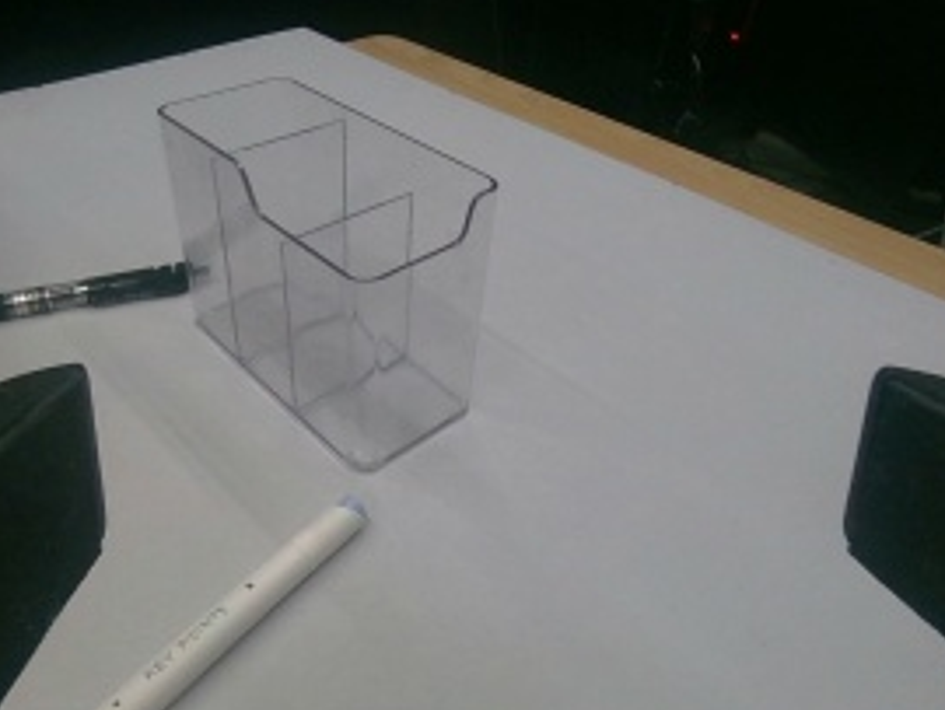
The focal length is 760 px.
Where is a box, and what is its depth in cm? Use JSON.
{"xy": [358, 229], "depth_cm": 27.7}
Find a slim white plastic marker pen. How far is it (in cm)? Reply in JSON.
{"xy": [180, 662], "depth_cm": 21.3}
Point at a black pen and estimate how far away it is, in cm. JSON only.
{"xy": [155, 281], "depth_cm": 36.6}
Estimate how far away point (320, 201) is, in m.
0.32
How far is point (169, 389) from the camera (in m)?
0.32
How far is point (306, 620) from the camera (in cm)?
23.6
